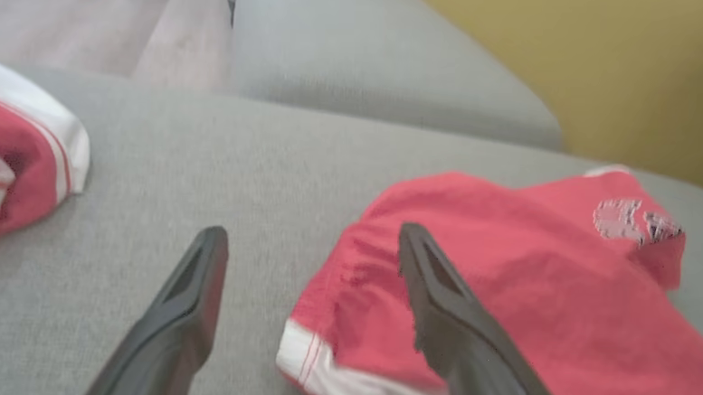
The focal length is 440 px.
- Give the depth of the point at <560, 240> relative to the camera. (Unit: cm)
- 26.0 centimeters.
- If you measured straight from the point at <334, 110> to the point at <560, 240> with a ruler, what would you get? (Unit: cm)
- 45.3 centimeters.
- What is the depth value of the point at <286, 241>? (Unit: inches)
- 10.5 inches.
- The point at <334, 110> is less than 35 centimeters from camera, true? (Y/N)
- N.
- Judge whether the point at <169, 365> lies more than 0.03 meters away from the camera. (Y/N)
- Y.
